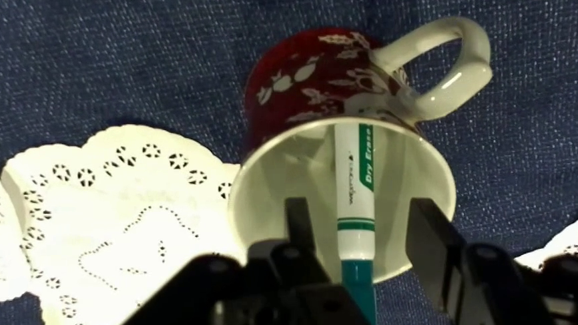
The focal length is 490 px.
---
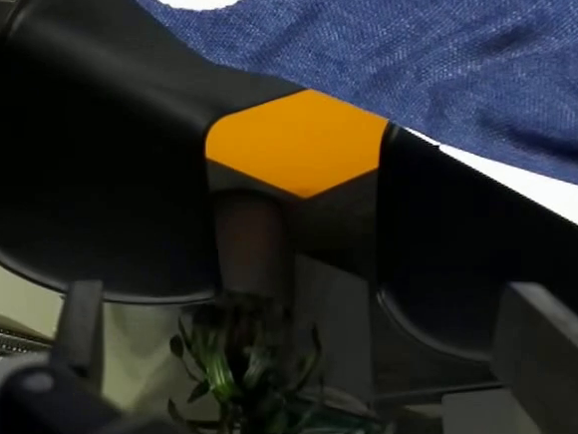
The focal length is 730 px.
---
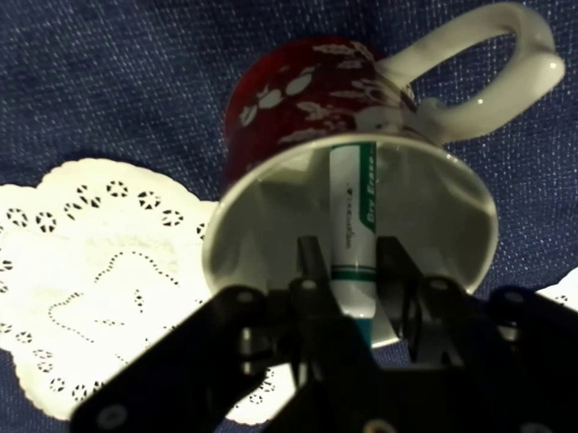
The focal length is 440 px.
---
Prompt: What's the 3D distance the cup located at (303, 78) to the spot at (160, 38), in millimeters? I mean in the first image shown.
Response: 89 mm

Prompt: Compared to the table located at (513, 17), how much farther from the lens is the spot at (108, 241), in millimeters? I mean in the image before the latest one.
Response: 470 mm

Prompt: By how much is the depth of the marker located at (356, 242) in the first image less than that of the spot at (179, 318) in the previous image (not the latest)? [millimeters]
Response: 2449 mm

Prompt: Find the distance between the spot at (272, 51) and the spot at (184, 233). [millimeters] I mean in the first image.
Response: 144 mm

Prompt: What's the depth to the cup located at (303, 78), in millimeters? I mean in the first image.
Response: 205 mm

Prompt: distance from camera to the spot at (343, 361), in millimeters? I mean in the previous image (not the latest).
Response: 2520 mm

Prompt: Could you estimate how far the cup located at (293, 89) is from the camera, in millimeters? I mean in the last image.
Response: 146 mm

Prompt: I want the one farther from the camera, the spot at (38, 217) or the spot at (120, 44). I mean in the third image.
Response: the spot at (38, 217)

